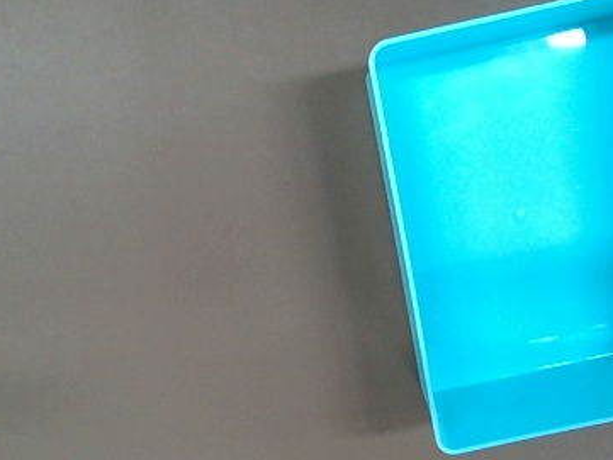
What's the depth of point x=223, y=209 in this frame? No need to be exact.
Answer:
58 cm
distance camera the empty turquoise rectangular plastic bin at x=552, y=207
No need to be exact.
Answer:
59 cm
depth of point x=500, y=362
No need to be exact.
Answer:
61 cm
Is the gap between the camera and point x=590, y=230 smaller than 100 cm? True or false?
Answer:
true
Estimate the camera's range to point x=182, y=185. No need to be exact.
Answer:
58 cm
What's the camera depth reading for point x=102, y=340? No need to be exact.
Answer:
59 cm
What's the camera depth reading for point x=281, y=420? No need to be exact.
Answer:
61 cm
